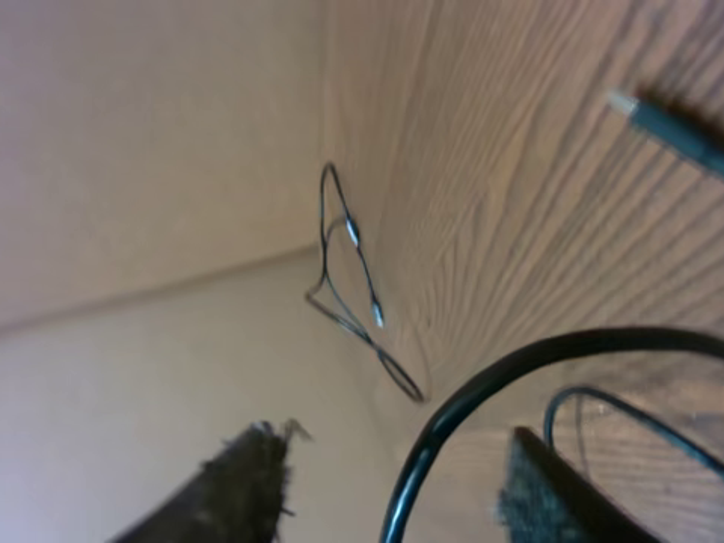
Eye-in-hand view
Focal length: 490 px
In camera coordinates, the spot at pixel column 26, row 417 has a depth of 81.4 centimeters.
The depth of the spot at pixel column 217, row 291 is 92.8 centimeters.
From the lens, the spot at pixel column 159, row 326 is about 89.2 centimeters away.
A straight line from the spot at pixel column 26, row 417 to the spot at pixel column 217, row 291 would be 34.7 centimeters long.
As far as I can tell, the spot at pixel column 421, row 118 is 30.8 centimeters from the camera.
From the viewpoint of this photo, the spot at pixel column 677, row 44 is 12.9 centimeters away.
From where the picture was taken, the spot at pixel column 679, row 220 is about 14.7 centimeters away.
The depth of the spot at pixel column 349, row 445 is 84.5 centimeters.
